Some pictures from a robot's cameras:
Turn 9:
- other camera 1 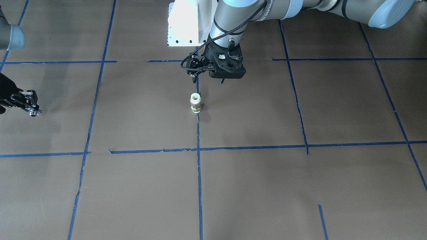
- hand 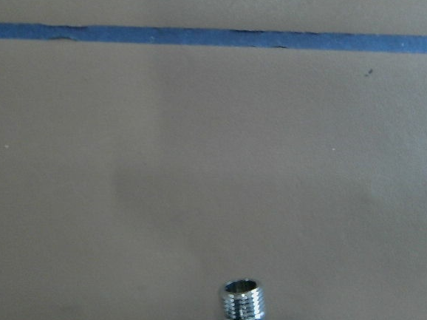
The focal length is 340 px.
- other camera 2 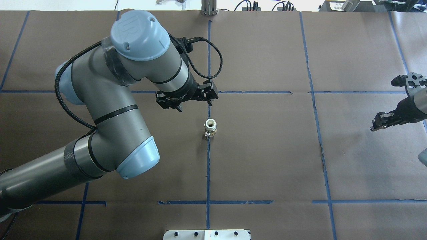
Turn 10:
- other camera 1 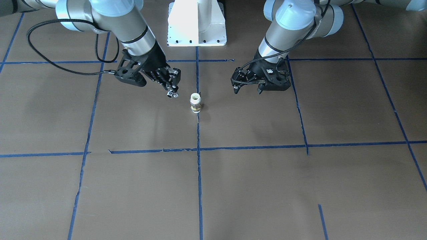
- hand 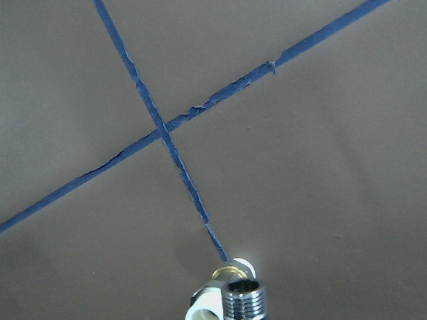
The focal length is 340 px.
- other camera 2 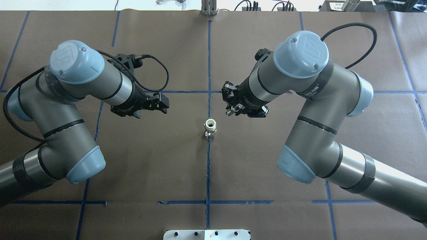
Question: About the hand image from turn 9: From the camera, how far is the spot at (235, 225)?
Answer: The spot at (235, 225) sits about 0.202 meters away.

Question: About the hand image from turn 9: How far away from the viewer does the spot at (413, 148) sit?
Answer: Somewhere near 0.195 meters.

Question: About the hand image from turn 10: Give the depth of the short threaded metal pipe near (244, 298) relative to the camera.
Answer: It's roughly 0.172 meters from the lens.

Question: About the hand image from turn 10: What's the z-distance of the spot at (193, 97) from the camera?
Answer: The camera is 0.338 meters from the spot at (193, 97).

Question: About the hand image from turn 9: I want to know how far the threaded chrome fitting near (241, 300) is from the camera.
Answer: 0.166 meters from the camera.

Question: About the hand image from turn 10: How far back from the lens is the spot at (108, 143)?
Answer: About 0.373 meters.

